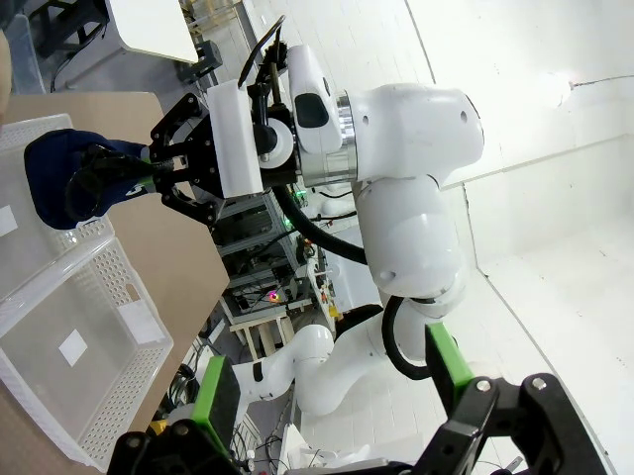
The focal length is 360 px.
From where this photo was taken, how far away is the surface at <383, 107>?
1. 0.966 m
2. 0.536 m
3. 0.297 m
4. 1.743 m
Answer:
3. 0.297 m
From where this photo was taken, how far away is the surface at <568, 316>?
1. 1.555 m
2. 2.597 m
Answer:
2. 2.597 m
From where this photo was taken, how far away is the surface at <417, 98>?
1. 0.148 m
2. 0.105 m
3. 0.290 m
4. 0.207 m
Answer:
3. 0.290 m
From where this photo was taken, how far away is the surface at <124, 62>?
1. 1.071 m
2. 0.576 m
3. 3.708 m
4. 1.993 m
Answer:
4. 1.993 m
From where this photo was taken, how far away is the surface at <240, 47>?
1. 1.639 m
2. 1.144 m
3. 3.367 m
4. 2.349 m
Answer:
3. 3.367 m
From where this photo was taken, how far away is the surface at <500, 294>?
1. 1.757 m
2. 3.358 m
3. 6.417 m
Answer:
2. 3.358 m
